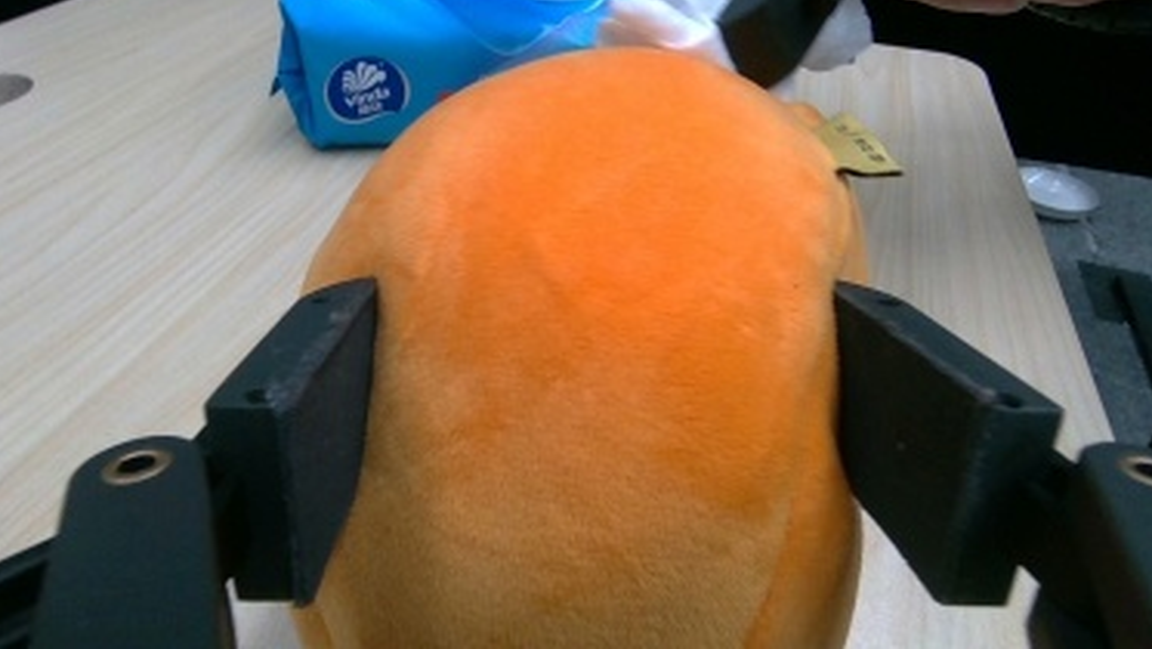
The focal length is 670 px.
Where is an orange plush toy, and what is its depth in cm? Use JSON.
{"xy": [600, 224], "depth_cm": 8.5}
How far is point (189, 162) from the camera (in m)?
0.304
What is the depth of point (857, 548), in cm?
8.7
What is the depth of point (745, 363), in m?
0.079
